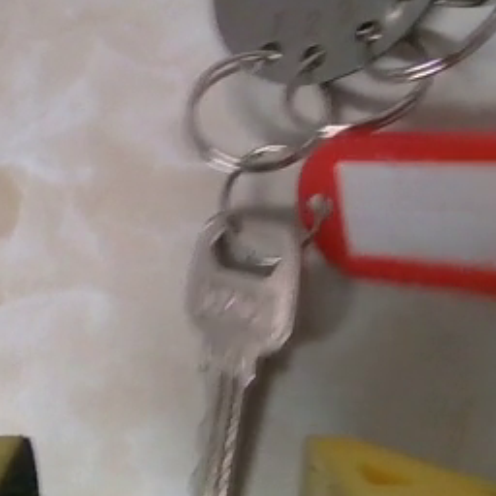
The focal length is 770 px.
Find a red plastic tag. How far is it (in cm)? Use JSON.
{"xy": [405, 192], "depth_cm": 10.2}
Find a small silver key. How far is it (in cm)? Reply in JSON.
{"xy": [243, 305], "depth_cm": 12.2}
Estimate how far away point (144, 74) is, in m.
0.15
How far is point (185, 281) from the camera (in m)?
0.13
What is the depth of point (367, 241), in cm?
10.9
